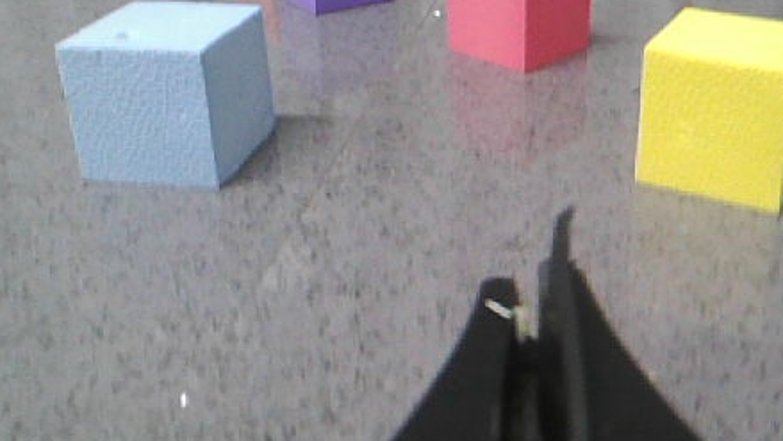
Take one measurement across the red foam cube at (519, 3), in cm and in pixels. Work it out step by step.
Physical size ≈ 8.2 cm
Endpoints: (448, 3), (589, 3)
Size in pixels = 589 - 448 = 141 px
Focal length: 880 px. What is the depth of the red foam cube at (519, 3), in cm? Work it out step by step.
Distance = focal length · physical size / size in pixels = 880 · 8.2 / 141 = 51.2 cm
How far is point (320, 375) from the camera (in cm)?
25.9
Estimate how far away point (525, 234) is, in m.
0.332
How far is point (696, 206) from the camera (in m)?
0.354
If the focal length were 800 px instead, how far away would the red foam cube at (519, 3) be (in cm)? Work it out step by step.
Distance = focal length · physical size / size in pixels = 800 · 8.2 / 141 = 46.5 cm
